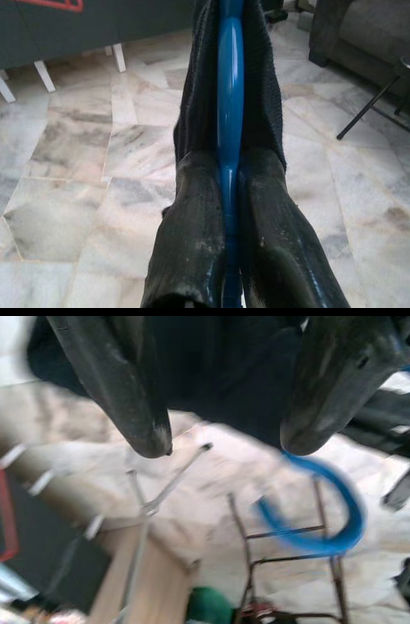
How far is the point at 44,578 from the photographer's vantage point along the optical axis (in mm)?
1001

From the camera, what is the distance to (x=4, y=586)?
3.096ft

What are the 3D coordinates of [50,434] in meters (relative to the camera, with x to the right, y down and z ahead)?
(-0.626, -0.142, 1.093)

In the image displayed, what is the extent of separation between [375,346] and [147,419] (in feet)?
0.190

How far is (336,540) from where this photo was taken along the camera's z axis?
0.389 ft

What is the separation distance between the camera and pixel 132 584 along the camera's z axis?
0.848 metres

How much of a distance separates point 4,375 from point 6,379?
0.039 ft

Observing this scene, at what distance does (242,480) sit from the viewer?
1170 millimetres

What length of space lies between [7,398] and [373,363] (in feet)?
4.075

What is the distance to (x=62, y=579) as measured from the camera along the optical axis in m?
1.066

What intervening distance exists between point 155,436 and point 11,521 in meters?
1.131

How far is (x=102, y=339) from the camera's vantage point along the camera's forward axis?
0.220 feet

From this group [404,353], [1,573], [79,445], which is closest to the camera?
[404,353]

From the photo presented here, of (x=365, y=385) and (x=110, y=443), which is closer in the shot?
(x=365, y=385)

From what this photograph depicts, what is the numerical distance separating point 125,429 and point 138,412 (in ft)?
0.035

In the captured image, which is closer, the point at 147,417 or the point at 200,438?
the point at 147,417

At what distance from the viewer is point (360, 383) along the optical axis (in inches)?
2.66

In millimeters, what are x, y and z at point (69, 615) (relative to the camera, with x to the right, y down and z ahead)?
(-586, 626, 1140)

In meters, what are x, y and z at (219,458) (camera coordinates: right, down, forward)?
(0.056, -0.047, 1.098)

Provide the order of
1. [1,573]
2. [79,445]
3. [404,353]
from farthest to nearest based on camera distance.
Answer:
[79,445]
[1,573]
[404,353]

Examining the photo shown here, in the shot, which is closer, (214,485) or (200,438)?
(200,438)

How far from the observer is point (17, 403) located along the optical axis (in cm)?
101.5

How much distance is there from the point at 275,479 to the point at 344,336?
3.665 feet
